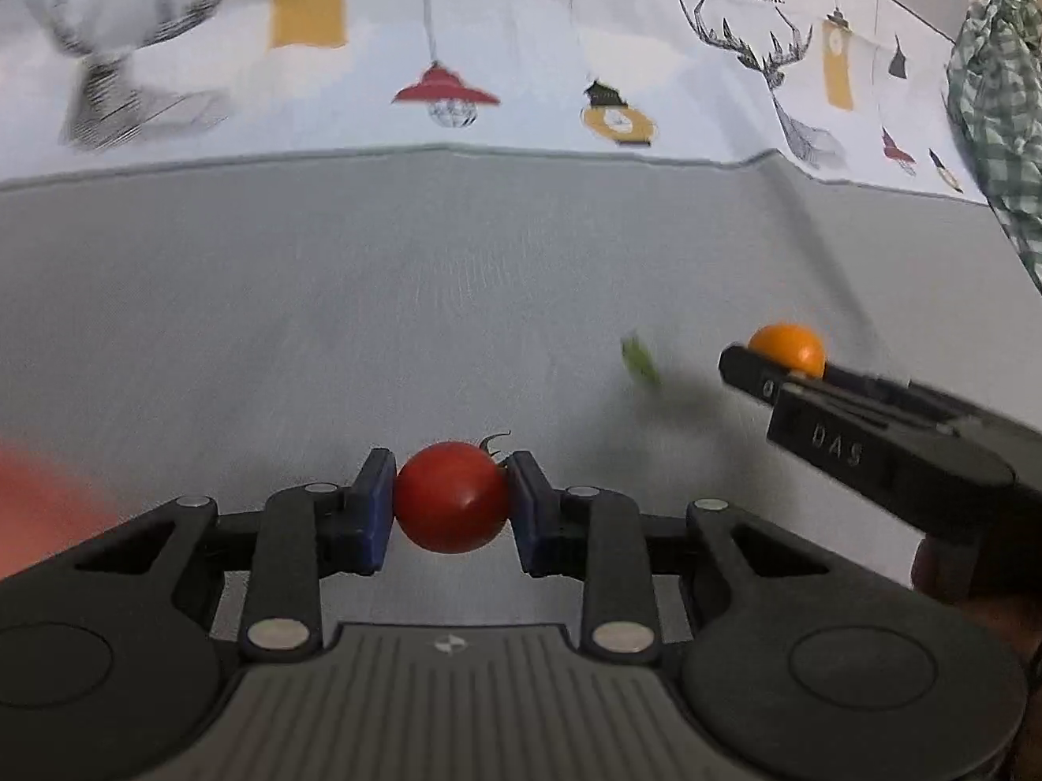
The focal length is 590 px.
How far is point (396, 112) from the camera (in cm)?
39.0
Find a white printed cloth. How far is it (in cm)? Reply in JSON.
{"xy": [392, 56], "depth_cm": 42.3}
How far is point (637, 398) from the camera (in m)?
0.291
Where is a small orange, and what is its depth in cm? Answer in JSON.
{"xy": [790, 345], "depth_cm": 22.7}
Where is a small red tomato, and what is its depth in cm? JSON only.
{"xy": [451, 501], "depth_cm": 12.6}
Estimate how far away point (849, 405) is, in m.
0.154
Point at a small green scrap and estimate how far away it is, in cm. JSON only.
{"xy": [640, 357], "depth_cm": 30.8}
